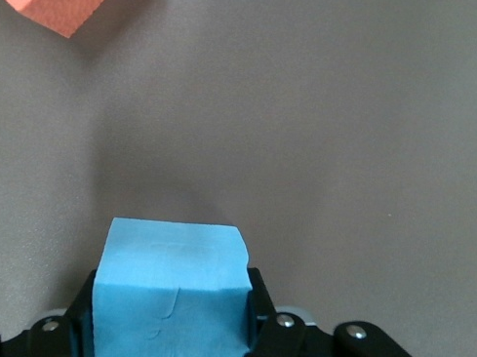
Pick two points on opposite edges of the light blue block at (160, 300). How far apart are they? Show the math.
Physical span ≈ 5.2 cm
Opposite edges: (93, 298), (246, 304)
Span in pixels = √((246 − 93)² + (304 − 298)²) = 153 px
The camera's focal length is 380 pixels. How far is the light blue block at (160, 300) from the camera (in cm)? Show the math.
Depth = focal length × physical span ÷ span in pixels = 380 × 5.2 ÷ 153 = 12.9 cm
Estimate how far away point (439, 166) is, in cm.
19.3
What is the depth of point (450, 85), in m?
0.186
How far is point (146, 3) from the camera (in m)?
0.164
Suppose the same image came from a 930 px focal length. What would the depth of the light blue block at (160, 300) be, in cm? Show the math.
Depth = focal length × physical span ÷ span in pixels = 930 × 5.2 ÷ 153 = 31.6 cm
